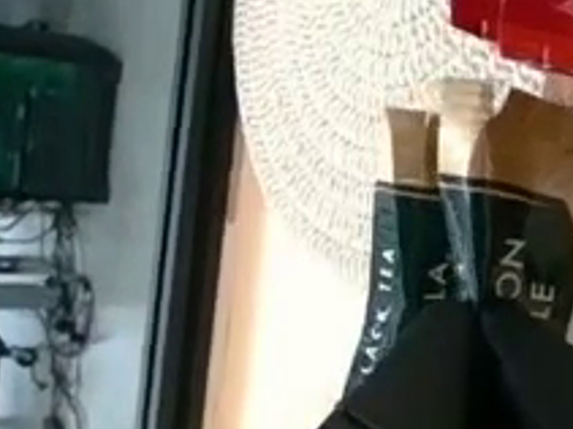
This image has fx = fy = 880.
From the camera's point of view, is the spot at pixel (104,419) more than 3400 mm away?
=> nope
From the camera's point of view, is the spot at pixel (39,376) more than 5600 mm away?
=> nope
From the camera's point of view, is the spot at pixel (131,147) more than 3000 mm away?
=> nope
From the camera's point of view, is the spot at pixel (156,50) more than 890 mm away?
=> yep
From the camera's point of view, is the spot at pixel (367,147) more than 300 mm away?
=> nope
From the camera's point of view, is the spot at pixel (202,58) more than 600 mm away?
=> nope
